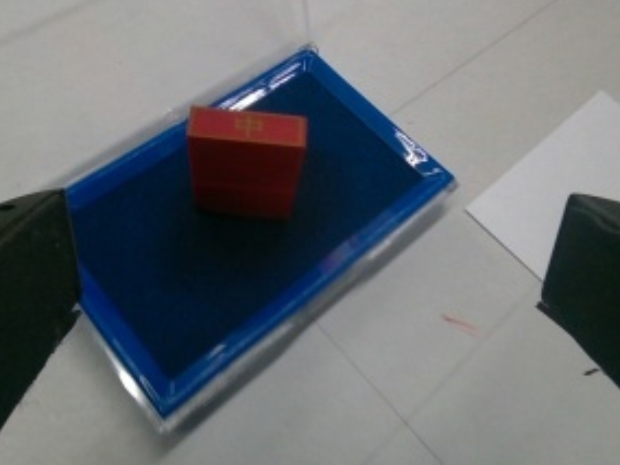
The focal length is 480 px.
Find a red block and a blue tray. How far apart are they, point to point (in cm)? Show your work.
Red block: at (245, 142), depth ~ 13.7 cm
Blue tray: at (197, 278), depth ~ 15.5 cm
Gap across the image ~ 4.4 cm
Depth gap = 15.5 - 13.7 = 1.8 cm
Total distance = sqrt(gap across the image**2 + depth gap**2) = sqrt(4.4**2 + 1.8**2) = 4.8 cm
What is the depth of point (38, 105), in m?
0.196
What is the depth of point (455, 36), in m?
0.234
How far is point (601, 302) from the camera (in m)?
0.076
